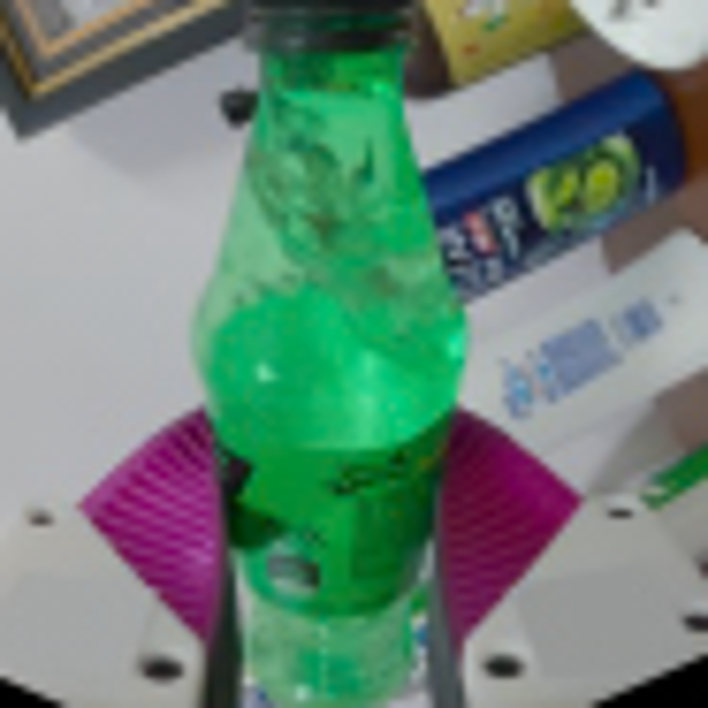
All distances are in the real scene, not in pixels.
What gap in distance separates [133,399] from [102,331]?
73 millimetres

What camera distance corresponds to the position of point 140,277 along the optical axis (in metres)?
0.502

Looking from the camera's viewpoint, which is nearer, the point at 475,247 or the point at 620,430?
the point at 475,247

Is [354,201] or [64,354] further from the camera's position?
[64,354]

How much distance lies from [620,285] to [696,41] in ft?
0.826

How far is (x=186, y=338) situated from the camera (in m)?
0.537

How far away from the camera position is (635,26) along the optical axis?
132 mm

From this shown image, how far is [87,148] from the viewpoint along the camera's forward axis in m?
0.440

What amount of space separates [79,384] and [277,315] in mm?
508

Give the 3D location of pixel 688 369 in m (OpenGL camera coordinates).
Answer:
(0.179, -0.019, -0.331)

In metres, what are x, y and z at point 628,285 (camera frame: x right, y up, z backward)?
(0.149, 0.030, -0.343)

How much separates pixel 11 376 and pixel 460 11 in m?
0.489

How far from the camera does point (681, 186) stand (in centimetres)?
33.0

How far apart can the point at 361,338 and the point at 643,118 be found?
264 millimetres

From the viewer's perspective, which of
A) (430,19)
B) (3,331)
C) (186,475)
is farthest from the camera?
(3,331)

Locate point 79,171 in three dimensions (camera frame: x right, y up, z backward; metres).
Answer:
(-0.203, 0.126, -0.449)

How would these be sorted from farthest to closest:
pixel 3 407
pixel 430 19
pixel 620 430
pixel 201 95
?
pixel 620 430 > pixel 3 407 > pixel 201 95 > pixel 430 19

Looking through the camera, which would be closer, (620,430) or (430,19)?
(430,19)

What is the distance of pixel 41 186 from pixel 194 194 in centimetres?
11.9

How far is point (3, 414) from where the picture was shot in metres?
0.568

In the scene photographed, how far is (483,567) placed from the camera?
0.099 meters

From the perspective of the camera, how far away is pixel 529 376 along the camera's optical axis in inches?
13.40

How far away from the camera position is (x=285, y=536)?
12.2 centimetres
